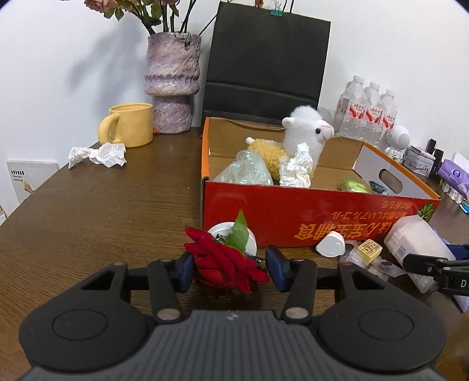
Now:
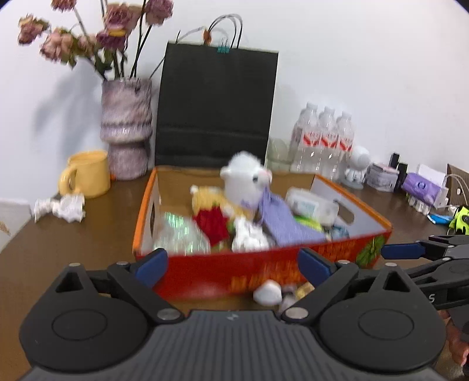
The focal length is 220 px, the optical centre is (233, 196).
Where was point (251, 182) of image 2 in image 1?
[313, 133]
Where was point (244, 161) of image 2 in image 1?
[308, 111]
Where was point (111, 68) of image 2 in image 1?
[160, 22]
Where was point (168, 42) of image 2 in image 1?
[221, 2]
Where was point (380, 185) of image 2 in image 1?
[417, 168]
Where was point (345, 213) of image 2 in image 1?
[394, 181]
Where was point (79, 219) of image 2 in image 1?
[120, 164]
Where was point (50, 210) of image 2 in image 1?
[87, 157]
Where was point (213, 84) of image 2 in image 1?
[266, 44]
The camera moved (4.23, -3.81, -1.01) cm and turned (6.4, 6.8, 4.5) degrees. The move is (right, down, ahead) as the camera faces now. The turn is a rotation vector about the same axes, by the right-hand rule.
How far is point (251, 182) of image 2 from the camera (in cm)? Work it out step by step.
In image 1: (313, 133)
Lens distortion: too large to triangulate
Depth by eye ~ 28.5 cm
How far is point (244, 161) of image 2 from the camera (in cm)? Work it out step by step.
In image 1: (308, 111)
Lens distortion: too large to triangulate
Depth by eye ~ 28.8 cm
